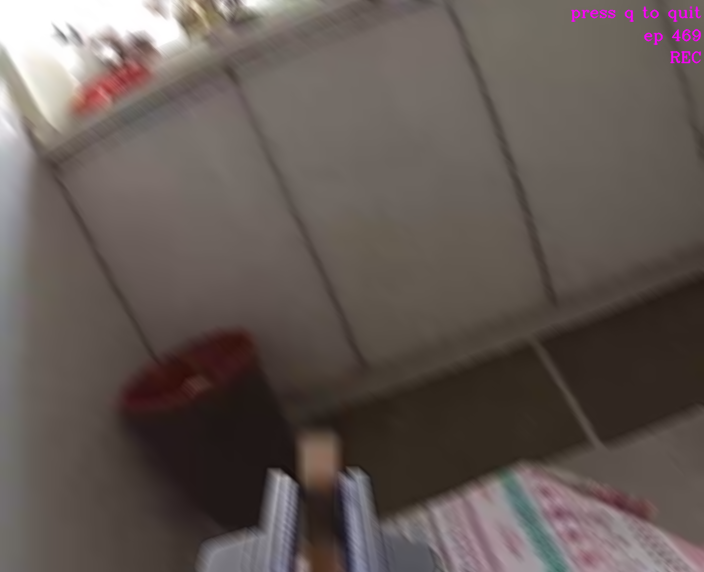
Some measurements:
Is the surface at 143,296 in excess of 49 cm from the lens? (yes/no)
yes
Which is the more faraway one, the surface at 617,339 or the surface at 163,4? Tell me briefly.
the surface at 163,4
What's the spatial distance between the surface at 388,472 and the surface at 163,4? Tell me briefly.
134.8 cm
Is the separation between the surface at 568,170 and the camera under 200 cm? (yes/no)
yes
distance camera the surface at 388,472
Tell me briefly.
102.1 cm or so.
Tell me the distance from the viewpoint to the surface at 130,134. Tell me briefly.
It's about 104.8 cm away.
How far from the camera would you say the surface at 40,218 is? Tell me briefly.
About 98.1 cm.
